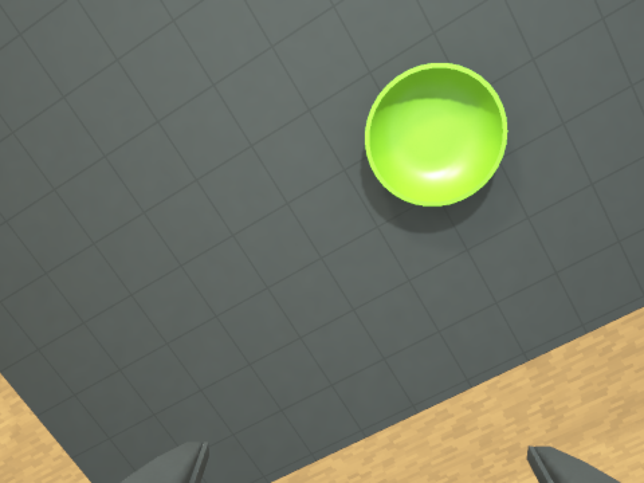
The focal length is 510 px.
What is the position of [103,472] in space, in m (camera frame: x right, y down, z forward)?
(-0.200, 0.212, 0.471)

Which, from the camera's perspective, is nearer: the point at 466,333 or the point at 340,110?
the point at 340,110

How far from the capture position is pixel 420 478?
1.362m

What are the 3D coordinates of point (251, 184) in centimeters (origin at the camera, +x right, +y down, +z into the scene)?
(-5.3, -4.3, 38.9)

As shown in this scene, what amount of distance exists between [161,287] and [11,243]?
0.125m

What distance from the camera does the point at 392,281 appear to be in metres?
0.403

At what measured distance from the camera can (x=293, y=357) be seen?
42.7cm

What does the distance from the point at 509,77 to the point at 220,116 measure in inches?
8.16

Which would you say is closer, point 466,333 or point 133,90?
point 133,90

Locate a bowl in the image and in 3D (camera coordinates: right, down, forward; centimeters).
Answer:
(436, 134), at (8.2, -7.7, 36.7)

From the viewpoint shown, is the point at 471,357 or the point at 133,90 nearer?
the point at 133,90

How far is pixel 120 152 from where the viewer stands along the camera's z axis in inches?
15.29

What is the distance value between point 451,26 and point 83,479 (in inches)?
60.77

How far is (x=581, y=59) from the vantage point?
351 millimetres

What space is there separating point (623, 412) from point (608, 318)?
1083mm

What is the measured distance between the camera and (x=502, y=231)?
387mm

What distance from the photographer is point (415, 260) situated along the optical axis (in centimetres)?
39.7

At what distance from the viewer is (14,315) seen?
1.418ft
